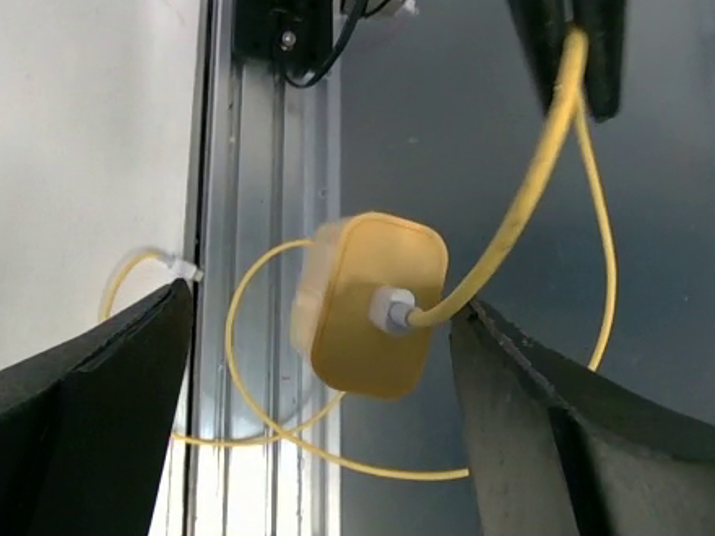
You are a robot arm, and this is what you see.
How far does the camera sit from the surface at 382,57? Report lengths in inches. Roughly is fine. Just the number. 18
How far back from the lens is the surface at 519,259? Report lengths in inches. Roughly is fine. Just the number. 19
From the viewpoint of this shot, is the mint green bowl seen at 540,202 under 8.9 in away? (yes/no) Not found
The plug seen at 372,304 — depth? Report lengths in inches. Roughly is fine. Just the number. 6
